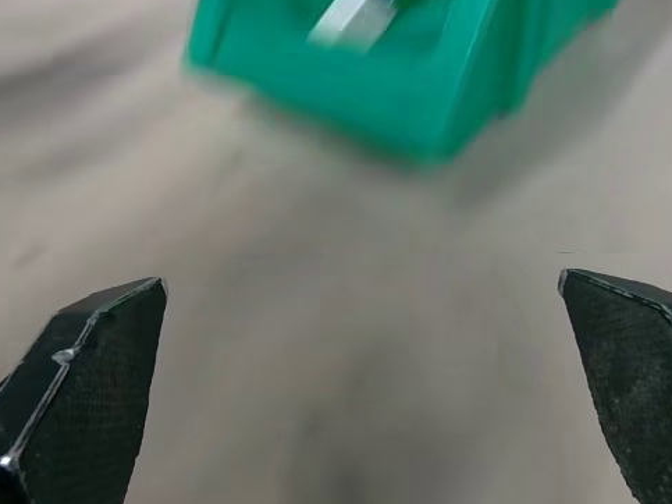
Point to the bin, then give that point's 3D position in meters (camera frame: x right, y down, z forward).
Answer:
(432,106), at (0.030, -0.046, 0.172)

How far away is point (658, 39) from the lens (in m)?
0.22

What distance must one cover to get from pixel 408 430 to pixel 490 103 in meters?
0.12

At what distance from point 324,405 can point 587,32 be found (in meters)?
0.19

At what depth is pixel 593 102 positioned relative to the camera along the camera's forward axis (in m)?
0.20

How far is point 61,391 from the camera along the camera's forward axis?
0.06 metres

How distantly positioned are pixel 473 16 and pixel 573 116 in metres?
0.05

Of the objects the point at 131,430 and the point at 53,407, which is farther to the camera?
the point at 131,430

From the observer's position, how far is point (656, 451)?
76mm

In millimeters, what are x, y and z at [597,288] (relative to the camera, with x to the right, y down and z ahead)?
(43, 6, 93)

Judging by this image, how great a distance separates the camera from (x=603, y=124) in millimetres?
189

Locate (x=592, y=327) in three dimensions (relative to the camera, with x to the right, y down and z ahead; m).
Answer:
(0.043, 0.013, 0.094)

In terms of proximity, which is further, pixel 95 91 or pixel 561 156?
pixel 95 91

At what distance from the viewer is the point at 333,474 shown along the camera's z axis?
0.403 feet

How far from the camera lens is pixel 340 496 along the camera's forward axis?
0.12 meters

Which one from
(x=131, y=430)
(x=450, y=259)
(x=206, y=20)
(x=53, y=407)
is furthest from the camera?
(x=206, y=20)

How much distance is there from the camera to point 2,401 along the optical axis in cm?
6.1

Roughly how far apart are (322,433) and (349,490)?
1.4cm
